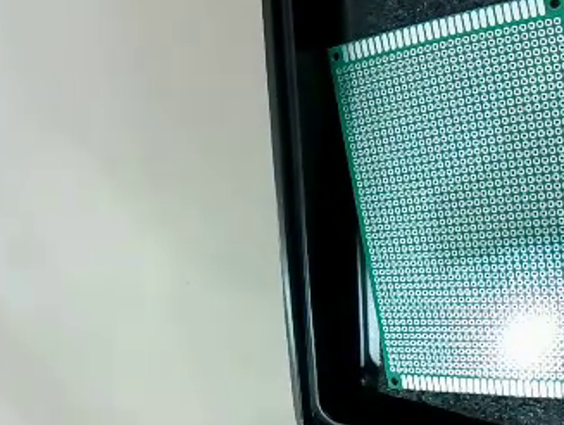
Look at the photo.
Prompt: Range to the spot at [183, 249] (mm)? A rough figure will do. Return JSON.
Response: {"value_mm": 278}

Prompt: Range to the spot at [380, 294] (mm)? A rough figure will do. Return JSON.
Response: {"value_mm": 208}

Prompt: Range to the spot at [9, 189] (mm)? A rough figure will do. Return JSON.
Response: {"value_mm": 363}

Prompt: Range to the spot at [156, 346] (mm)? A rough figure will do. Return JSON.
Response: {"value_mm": 305}

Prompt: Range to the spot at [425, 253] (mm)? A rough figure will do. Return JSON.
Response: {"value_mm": 195}

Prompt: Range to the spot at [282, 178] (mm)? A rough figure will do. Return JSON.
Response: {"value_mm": 197}

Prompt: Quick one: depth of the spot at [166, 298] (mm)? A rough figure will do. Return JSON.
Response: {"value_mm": 292}

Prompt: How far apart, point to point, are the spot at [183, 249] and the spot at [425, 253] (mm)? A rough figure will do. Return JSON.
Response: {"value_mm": 123}

